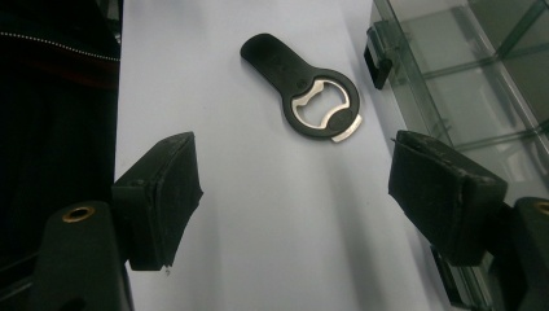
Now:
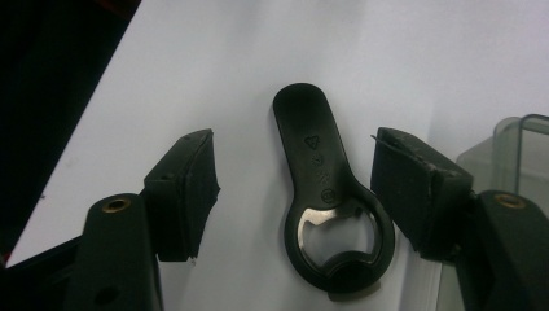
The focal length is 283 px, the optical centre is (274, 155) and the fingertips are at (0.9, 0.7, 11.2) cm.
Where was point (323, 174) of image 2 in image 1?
[292, 73]
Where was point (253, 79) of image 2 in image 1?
[222, 53]
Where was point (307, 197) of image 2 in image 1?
[289, 91]
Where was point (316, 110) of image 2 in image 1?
[270, 44]
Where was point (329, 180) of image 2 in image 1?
[298, 75]
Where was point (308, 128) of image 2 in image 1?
[270, 55]
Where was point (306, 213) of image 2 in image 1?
[294, 101]
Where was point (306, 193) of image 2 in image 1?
[287, 90]
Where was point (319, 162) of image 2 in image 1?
[286, 68]
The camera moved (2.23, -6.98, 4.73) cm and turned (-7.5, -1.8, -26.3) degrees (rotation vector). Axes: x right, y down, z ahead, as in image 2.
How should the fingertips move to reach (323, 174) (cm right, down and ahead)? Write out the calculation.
In image 1: (292, 73)
Lens distortion: small
With the camera's turn undone = (292, 73) rotated by (7.5, 1.8, 26.3) degrees = (347, 52)
Shift in y = 52 - 174 = -122 px
Pixels from centre = 52 - 155 = -103 px
Depth = (focal length * move down - pixels from centre * move ahead) / shift = (283 * (-6.98) - (-103) * 4.73) / (-122) = (-1975.34 - (-487.19)) / (-122) = -1488.15 / (-122) = 12.2 cm
Right of the camera = (x - centre x) * depth / focal length = (323 - 274) * 12.2 / 283 = 2.1 cm
Down from the camera = (y - centre y) * depth / focal length = (174 - 155) * 12.2 / 283 = 0.8 cm
From the fingertips = (right, down, depth) - fingertips = (2.1, 0.8, 12.2) - (0.9, 0.7, 11.2) = (1.2, 0.1, 1.0) cm
Between the fingers? maybe
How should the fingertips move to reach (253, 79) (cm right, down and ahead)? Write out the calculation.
In image 1: (222, 53)
Lens distortion: small
With the camera's turn undone = (222, 53) rotated by (7.5, 1.8, 26.3) degrees = (290, -1)
Shift in y = -1 - 79 = -80 px
Pixels from centre = -1 - 155 = -156 px
Depth = (focal length * move down - pixels from centre * move ahead) / shift = (283 * (-6.98) - (-156) * 4.73) / (-80) = (-1975.34 - (-737.88)) / (-80) = -1237.46 / (-80) = 15.5 cm
Right of the camera = (x - centre x) * depth / focal length = (253 - 274) * 15.5 / 283 = -1.2 cm
Down from the camera = (y - centre y) * depth / focal length = (79 - 155) * 15.5 / 283 = -4.2 cm
From the fingertips = (right, down, depth) - fingertips = (-1.2, -4.2, 15.5) - (0.9, 0.7, 11.2) = (-2.1, -4.9, 4.3) cm
Between the fingers? no
